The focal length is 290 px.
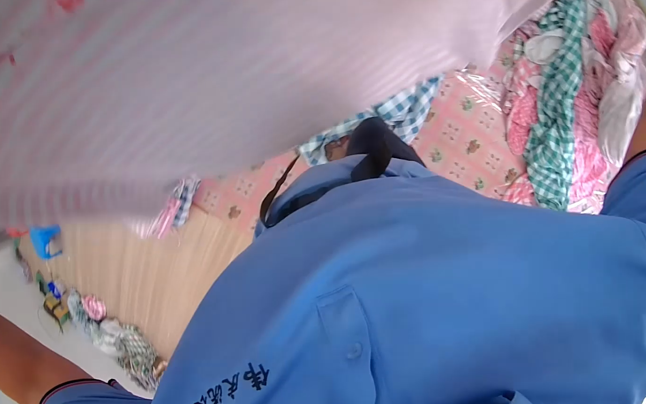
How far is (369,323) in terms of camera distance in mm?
169

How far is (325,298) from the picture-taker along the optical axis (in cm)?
18.8

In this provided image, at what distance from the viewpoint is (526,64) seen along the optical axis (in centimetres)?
103.3

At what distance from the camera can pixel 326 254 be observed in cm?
21.0

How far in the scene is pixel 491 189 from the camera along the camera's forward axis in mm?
1296

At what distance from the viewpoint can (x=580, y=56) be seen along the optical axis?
2.570 feet

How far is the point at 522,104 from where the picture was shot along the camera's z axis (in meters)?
1.088

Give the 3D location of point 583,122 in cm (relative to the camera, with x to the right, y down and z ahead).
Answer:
(129.5, -35.7, 94.8)

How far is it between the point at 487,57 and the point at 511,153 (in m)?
0.777

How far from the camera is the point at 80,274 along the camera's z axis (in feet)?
6.212

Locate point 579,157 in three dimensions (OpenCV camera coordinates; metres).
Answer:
(1.389, -0.200, 1.083)

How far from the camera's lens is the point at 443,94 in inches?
45.89

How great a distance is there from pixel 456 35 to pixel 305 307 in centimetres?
65.1

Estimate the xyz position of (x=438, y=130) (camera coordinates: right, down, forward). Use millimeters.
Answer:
(534, -326, 1228)
